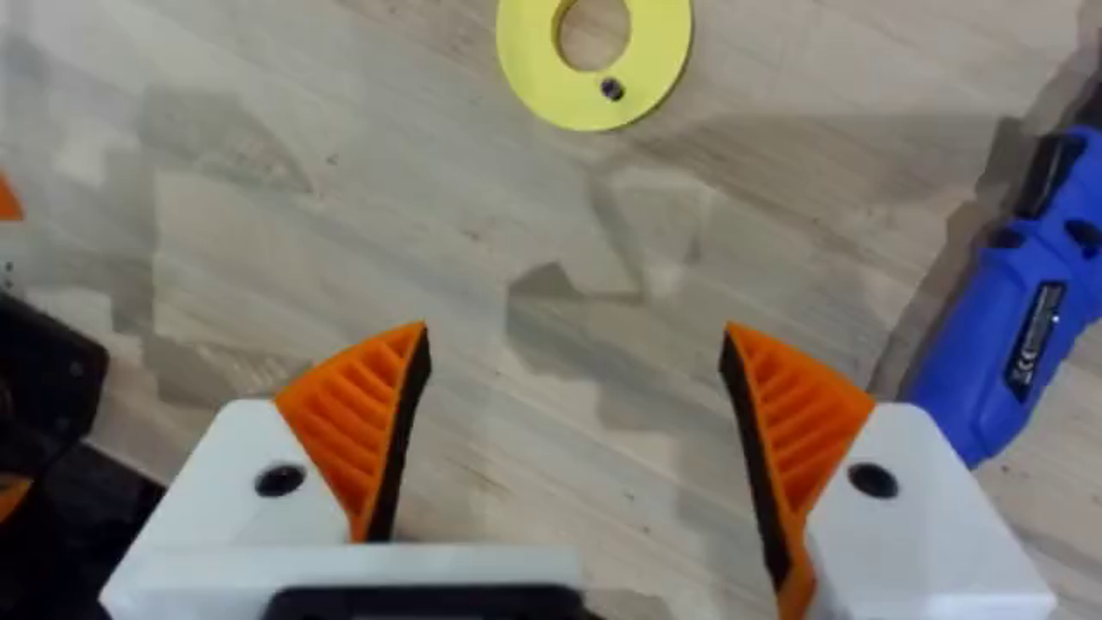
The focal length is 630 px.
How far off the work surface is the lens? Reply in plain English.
The camera is at 12.6 inches.
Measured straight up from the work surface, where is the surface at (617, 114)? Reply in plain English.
Its height is 0.6 inches.
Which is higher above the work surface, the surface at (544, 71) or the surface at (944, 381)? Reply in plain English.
The surface at (944, 381) is higher.
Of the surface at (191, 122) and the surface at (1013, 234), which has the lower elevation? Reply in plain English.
It's the surface at (191, 122).
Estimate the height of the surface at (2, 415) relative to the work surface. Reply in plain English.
Its height is 0.6 inches.
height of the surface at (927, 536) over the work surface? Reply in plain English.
It's 9.8 inches up.
